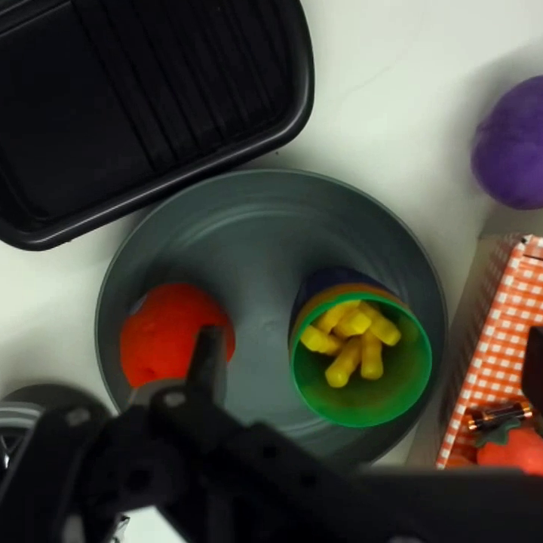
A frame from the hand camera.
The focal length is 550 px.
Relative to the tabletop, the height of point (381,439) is 2.5cm.
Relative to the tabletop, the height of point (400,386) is 10.3cm.
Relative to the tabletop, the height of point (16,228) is 2.9cm.
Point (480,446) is 3.0cm above the tabletop.
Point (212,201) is 1.8cm above the tabletop.
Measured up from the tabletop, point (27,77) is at 0.0cm.
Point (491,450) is 3.8cm above the tabletop.
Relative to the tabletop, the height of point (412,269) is 2.2cm.
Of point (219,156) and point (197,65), point (219,156) is higher.
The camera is 39.9cm above the tabletop.
